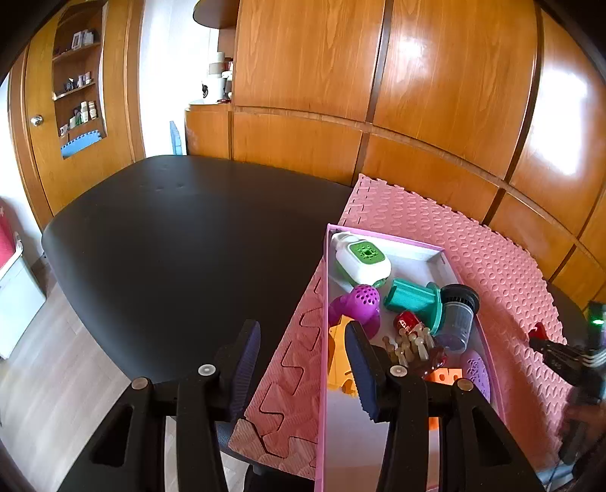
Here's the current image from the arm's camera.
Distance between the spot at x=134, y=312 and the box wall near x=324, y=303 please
~0.232 metres
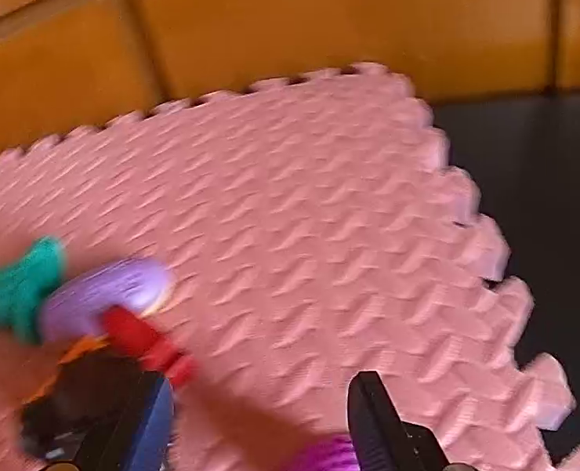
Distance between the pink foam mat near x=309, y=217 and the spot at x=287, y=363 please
~0.097 metres
